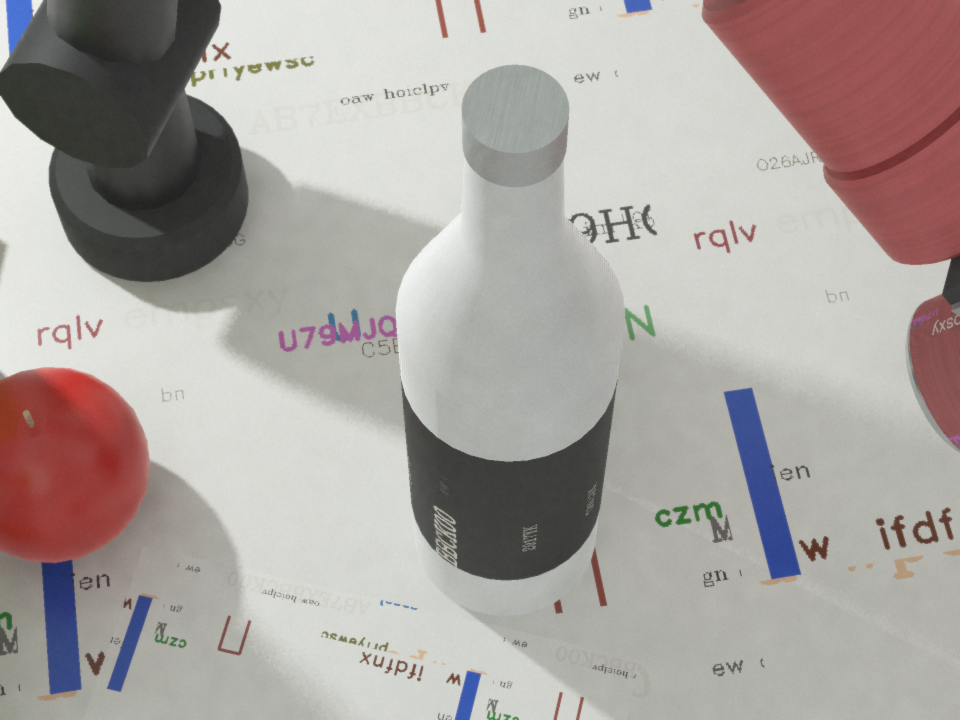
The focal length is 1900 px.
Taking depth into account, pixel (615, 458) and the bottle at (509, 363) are 8.7 inches apart.
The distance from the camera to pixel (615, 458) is 31.9 inches.
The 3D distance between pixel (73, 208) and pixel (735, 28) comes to 13.3 inches.
